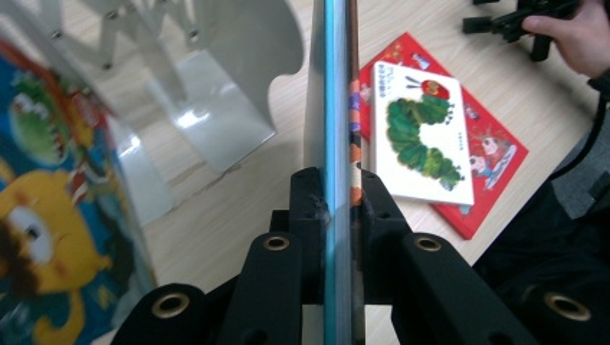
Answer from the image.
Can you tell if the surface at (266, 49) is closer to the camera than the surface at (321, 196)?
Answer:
no
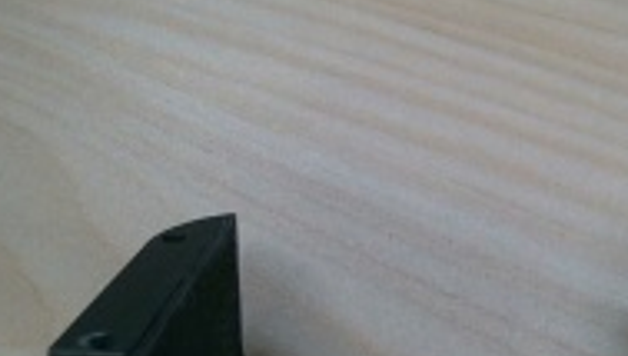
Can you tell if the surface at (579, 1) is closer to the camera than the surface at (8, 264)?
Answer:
no
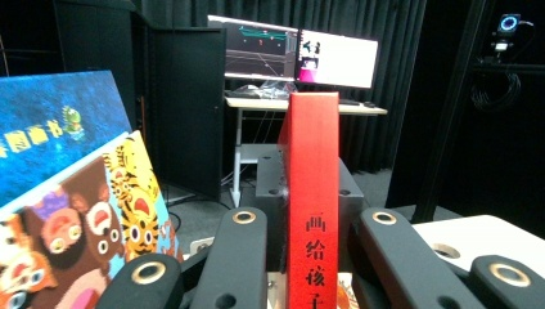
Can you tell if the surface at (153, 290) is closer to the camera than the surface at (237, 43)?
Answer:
yes
